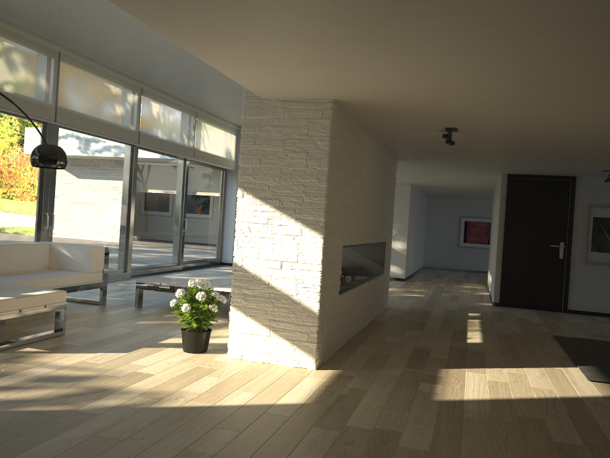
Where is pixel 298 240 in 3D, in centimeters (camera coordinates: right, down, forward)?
(-5, 8, 424)

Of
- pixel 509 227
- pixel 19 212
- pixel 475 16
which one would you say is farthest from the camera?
pixel 509 227

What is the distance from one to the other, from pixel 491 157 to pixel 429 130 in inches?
77.1

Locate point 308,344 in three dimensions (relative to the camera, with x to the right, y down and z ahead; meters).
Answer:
(0.03, 0.83, 4.21)

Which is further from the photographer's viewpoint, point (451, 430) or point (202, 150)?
point (202, 150)

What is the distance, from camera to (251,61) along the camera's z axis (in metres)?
3.30

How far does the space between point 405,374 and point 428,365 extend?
1.36 ft

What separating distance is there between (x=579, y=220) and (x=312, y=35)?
6792 millimetres

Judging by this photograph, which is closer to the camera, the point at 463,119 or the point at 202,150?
the point at 463,119

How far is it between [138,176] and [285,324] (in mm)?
5876

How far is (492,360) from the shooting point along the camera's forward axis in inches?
193

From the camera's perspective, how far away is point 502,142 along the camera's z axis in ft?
18.5

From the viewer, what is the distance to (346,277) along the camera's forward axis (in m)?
6.55

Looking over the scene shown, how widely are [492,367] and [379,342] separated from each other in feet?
3.51

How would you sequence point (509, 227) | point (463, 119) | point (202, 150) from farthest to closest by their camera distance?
1. point (202, 150)
2. point (509, 227)
3. point (463, 119)

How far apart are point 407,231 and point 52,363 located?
8651 mm

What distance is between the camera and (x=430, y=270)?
1522 centimetres

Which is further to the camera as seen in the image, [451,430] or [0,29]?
[0,29]

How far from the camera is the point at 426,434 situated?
3.03 metres

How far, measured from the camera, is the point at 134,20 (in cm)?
606

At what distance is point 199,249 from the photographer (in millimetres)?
11807

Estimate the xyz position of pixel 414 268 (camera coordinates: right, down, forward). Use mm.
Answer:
(2548, 923, 13576)

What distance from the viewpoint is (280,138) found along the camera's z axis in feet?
14.0
